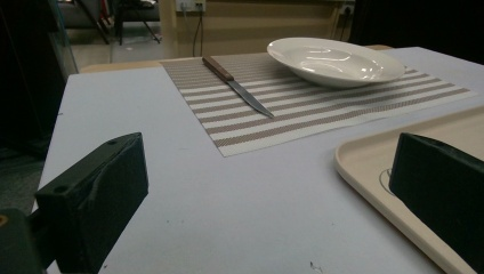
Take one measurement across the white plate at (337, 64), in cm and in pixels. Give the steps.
Actual size ≈ 19.2 cm
Edge pixels: (271, 55), (403, 72)
Size in the image = √((403 - 271)² + (72 - 55)²) = 133 px
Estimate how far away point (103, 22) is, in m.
2.867
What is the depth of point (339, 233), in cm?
16.5
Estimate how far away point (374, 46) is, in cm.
71.9
